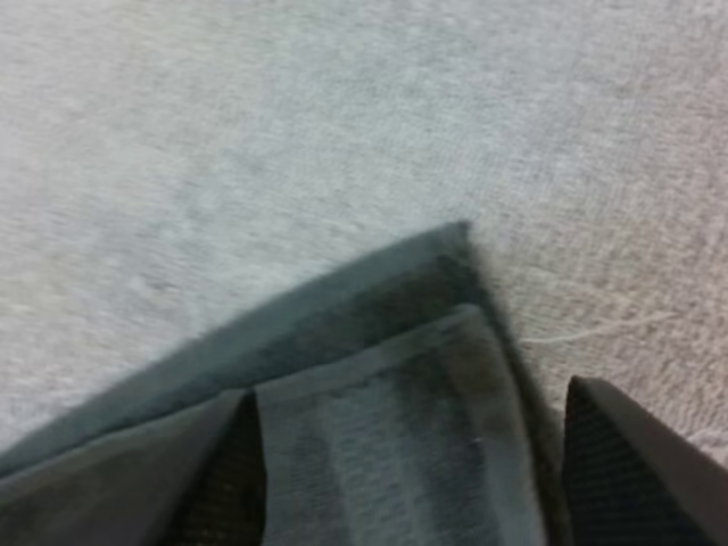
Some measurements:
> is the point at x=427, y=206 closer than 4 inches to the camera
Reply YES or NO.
NO
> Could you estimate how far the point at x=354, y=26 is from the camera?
245 millimetres
